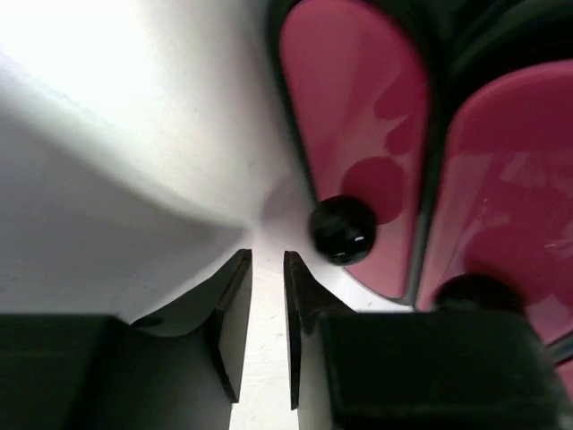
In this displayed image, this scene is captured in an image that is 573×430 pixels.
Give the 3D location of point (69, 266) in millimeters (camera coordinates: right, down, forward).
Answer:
(-62, 14, 102)

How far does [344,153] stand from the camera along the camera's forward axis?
0.124m

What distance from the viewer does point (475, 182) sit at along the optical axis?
0.092 metres

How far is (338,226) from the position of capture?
0.138 meters

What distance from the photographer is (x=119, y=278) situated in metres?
0.118

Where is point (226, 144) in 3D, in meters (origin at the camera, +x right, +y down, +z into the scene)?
(-0.018, -0.026, 0.123)

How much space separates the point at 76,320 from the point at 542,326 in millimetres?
136

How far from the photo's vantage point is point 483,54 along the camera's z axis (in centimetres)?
7.1

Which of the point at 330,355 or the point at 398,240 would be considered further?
the point at 398,240

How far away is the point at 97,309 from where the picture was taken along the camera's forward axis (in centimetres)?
11.7

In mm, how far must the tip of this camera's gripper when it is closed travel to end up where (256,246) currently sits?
22

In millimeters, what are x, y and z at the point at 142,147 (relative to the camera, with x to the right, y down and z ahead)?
(-39, -20, 100)

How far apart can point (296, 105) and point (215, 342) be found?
8.6cm

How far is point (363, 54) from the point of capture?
0.087 m

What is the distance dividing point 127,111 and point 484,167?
0.092 meters

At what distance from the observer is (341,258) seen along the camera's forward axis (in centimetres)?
14.4

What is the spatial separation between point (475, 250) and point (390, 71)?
64 millimetres

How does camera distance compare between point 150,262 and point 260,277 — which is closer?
point 150,262

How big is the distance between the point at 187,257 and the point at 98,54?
3.10 inches

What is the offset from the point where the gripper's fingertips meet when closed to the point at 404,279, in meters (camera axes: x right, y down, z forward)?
(0.064, 0.012, 0.015)

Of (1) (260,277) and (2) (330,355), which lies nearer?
(2) (330,355)

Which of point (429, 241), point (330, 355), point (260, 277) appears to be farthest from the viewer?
point (260, 277)

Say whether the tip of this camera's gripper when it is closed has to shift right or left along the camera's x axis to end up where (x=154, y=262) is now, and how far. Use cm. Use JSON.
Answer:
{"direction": "left", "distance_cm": 4.0}

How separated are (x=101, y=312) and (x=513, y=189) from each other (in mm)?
129

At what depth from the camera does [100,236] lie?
0.344 feet

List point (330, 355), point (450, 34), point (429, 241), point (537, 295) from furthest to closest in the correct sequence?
1. point (429, 241)
2. point (537, 295)
3. point (450, 34)
4. point (330, 355)

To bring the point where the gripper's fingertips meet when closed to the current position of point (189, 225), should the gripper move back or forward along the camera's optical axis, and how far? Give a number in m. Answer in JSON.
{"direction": "back", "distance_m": 0.020}
